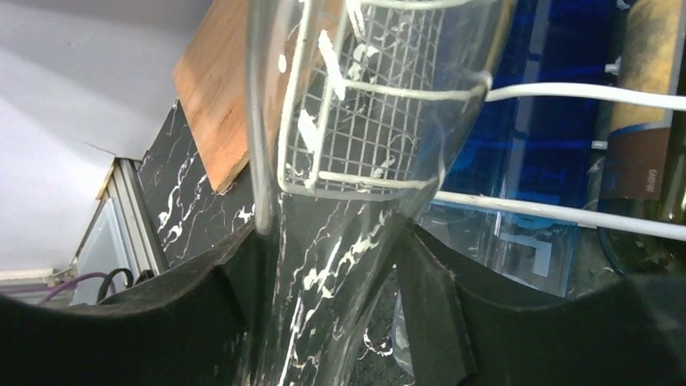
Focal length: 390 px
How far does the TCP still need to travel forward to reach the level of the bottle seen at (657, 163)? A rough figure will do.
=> 1 cm from the fingertips.
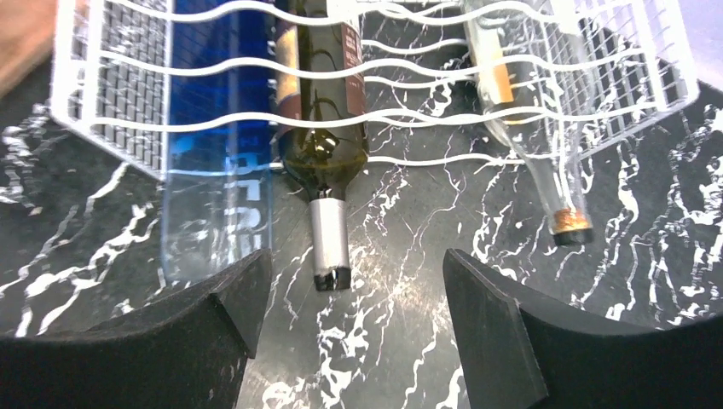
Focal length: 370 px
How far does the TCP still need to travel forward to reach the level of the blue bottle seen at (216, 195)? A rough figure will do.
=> 13 cm from the fingertips.
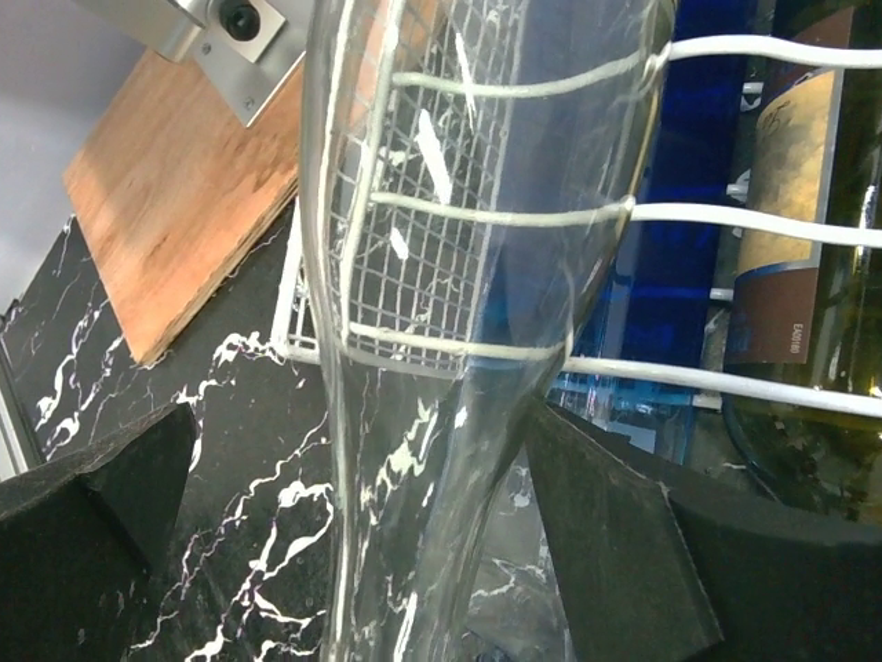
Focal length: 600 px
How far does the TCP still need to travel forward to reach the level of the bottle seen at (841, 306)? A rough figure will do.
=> 2 cm from the fingertips.
